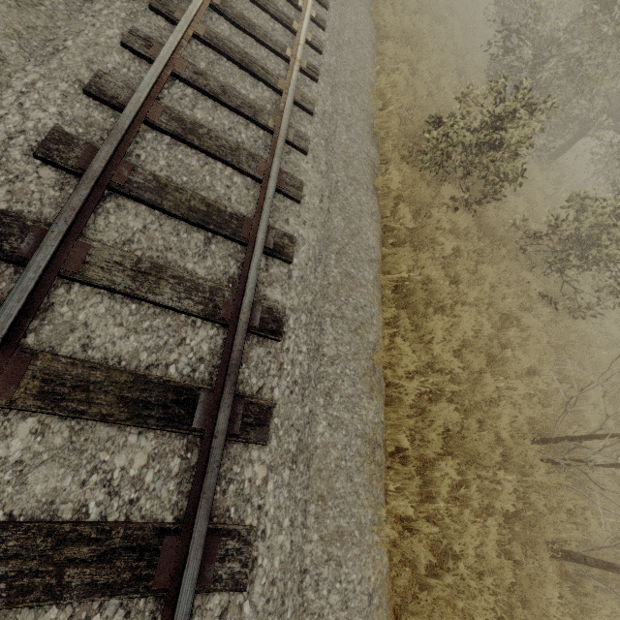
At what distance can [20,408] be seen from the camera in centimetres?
201

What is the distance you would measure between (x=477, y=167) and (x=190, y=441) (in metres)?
7.32

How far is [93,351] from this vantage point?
237 centimetres

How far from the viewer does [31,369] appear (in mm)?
2107

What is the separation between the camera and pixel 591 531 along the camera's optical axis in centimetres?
542

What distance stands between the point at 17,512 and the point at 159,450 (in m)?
0.80

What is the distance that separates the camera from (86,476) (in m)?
2.10

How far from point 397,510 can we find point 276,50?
6.94 metres

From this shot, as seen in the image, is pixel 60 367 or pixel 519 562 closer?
pixel 60 367

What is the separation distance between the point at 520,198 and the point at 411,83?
5.10 metres

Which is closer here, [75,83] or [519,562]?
[75,83]

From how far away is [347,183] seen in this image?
16.9 feet

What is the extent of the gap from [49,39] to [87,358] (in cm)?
358

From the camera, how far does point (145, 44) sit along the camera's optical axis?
371 cm

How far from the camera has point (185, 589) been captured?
1969 millimetres

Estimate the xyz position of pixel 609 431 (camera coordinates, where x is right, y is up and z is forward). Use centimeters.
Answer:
(720, -292, 744)

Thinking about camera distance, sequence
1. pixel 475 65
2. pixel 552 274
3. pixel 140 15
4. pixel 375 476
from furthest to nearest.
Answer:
pixel 475 65
pixel 552 274
pixel 140 15
pixel 375 476

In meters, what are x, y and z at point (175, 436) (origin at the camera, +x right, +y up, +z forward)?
(-1.06, -1.00, 2.45)

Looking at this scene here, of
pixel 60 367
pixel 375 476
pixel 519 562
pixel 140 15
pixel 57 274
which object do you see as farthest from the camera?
pixel 519 562

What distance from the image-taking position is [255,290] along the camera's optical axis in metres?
3.05

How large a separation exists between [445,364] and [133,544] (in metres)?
4.44

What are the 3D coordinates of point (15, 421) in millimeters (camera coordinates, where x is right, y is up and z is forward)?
(-1918, -728, 2016)
